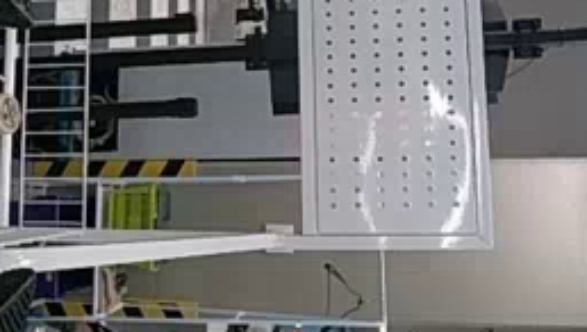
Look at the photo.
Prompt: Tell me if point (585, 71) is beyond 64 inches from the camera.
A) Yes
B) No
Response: A

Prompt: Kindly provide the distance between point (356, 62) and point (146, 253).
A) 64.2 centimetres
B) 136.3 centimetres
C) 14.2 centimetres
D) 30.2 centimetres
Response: D

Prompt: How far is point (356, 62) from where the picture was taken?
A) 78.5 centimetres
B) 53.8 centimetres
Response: B

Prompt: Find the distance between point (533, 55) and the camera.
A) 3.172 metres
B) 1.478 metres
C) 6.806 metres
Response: B

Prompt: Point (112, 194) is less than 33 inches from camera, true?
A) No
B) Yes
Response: A

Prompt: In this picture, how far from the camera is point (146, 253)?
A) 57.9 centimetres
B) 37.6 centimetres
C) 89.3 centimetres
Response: B

